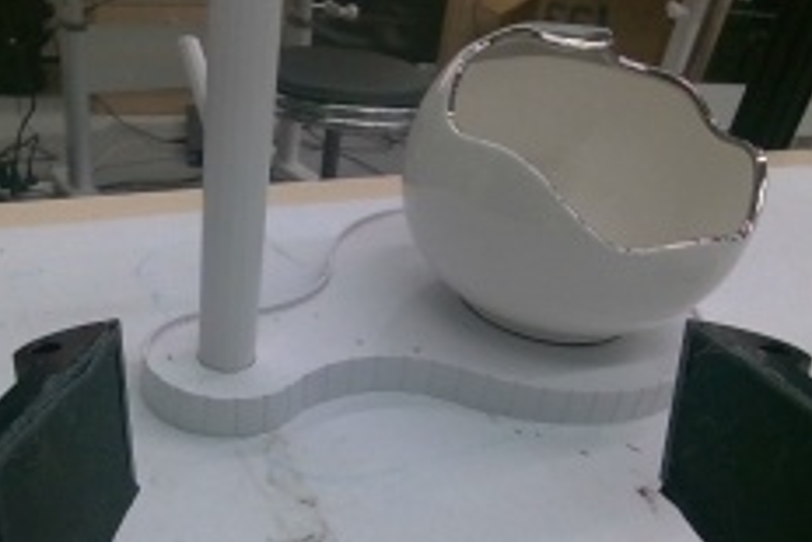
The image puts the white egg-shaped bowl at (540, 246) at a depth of 25.8 cm.
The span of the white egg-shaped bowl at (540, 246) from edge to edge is 12.6 cm.
